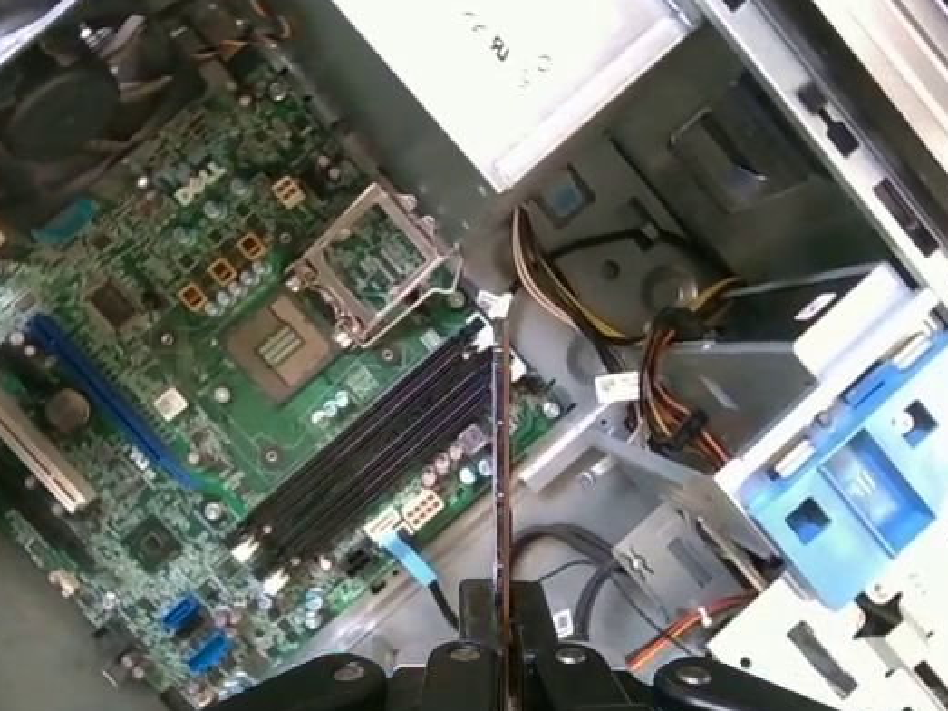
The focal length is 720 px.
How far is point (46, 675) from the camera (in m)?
0.30
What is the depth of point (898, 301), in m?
0.22
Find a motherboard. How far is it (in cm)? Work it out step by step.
Position in the image: (211, 399)
Endpoints: (27, 553), (420, 217)
Size in pixels = √((420 - 27)² + (553 - 217)²) = 517 px
Physical size ≈ 25.0 cm
Depth = focal length · physical size / size in pixels = 720 · 25.0 / 517 = 34.8 cm
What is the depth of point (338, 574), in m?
0.35
